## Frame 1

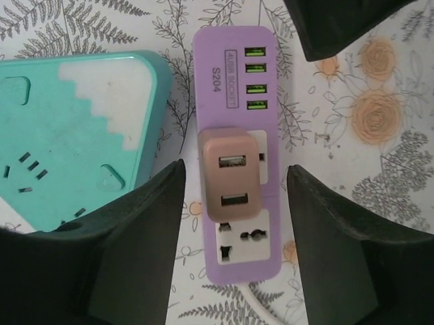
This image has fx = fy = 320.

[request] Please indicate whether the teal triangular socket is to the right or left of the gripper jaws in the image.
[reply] Left.
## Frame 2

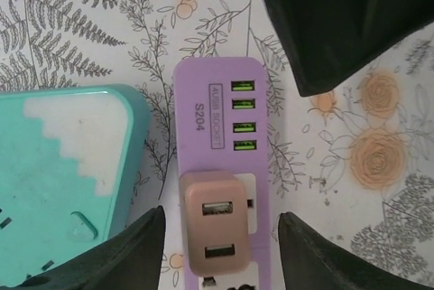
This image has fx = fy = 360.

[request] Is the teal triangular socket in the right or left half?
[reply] Left.
